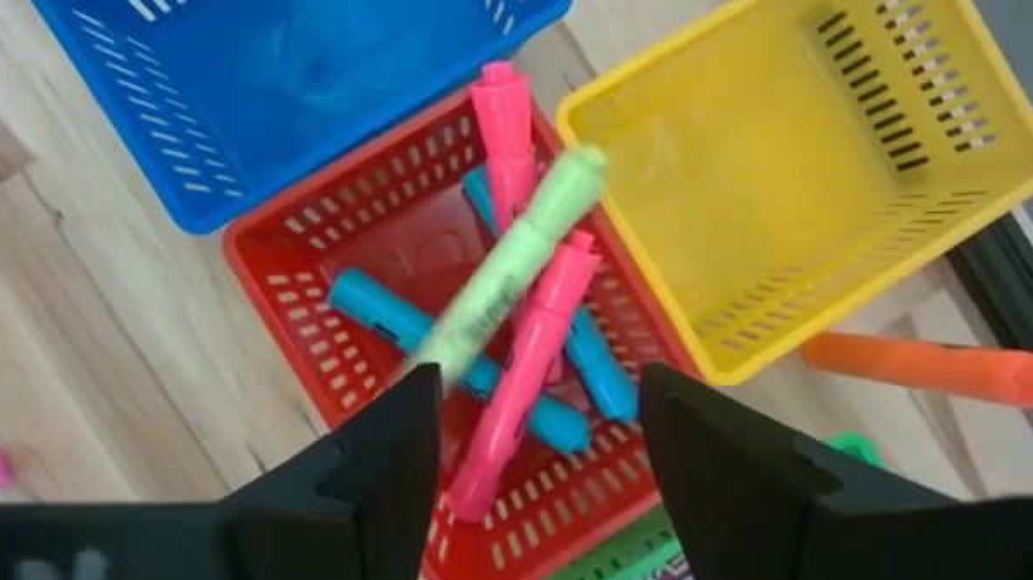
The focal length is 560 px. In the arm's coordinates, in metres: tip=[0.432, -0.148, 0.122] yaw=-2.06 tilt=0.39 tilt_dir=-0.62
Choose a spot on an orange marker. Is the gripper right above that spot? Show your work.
Orange marker: at (916, 369)
Spot straight below the gripper: (496, 338)
Error right in the picture ≈ 0.142 m
Error up in the picture ≈ -0.008 m
Picture right, in the arm's axes = (cos(yaw), sin(yaw)) = (cos(-2.06), sin(-2.06)) = (-0.470, -0.883)
Picture up, in the arm's axes = (-sin(yaw), cos(yaw)) = (0.883, -0.470)
Move = error right × picture right + error up × picture up = 0.142 × (-0.470, -0.883) + (-0.008) × (0.883, -0.470) = (-0.074, -0.122) m
Target = tip + move = (0.432, -0.148) + (-0.074, -0.122) = (0.358, -0.270) m
Distance to move = √((-0.074)² + (-0.122)²) = 0.143 m
Lined up (within 0.02 m)? 0.143 ≥ 0.02, so no
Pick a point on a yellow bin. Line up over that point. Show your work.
Yellow bin: at (796, 164)
Spot straight below the gripper: (496, 338)
Error right in the picture ≈ 0.134 m
Error up in the picture ≈ 0.077 m
Picture right, in the arm's axes = (cos(yaw), sin(yaw)) = (cos(-2.06), sin(-2.06)) = (-0.470, -0.883)
Picture up, in the arm's axes = (-sin(yaw), cos(yaw)) = (0.883, -0.470)
Move = error right × picture right + error up × picture up = 0.134 × (-0.470, -0.883) + 0.077 × (0.883, -0.470) = (0.005, -0.155) m
Target = tip + move = (0.432, -0.148) + (0.005, -0.155) = (0.437, -0.303) m
Distance to move = √(0.005² + (-0.155)²) = 0.155 m
Lined up before the move (within 0.02 m)? 0.155 ≥ 0.02, so no
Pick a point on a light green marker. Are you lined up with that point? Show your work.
Light green marker: at (512, 257)
Spot straight below the gripper: (496, 338)
Error right in the picture ≈ 0.001 m
Error up in the picture ≈ 0.029 m
Picture right, in the arm's axes = (cos(yaw), sin(yaw)) = (cos(-2.06), sin(-2.06)) = (-0.470, -0.883)
Picture up, in the arm's axes = (-sin(yaw), cos(yaw)) = (0.883, -0.470)
Move = error right × picture right + error up × picture up = 0.001 × (-0.470, -0.883) + 0.029 × (0.883, -0.470) = (0.025, -0.015) m
Target = tip + move = (0.432, -0.148) + (0.025, -0.015) = (0.457, -0.163) m
Distance to move = √(0.025² + (-0.015)²) = 0.029 m
Lined up (within 0.02 m)? 0.029 ≥ 0.02, so no
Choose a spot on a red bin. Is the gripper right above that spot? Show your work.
Red bin: at (305, 291)
Spot straight below the gripper: (496, 338)
Error right in the picture ≈ -0.073 m
Error up in the picture ≈ 0.019 m
Picture right, in the arm's axes = (cos(yaw), sin(yaw)) = (cos(-2.06), sin(-2.06)) = (-0.470, -0.883)
Picture up, in the arm's axes = (-sin(yaw), cos(yaw)) = (0.883, -0.470)
Move = error right × picture right + error up × picture up = -0.073 × (-0.470, -0.883) + 0.019 × (0.883, -0.470) = (0.051, 0.056) m
Target = tip + move = (0.432, -0.148) + (0.051, 0.056) = (0.483, -0.092) m
Distance to move = √(0.051² + 0.056²) = 0.076 m
Lined up (within 0.02 m)? 0.076 ≥ 0.02, so no
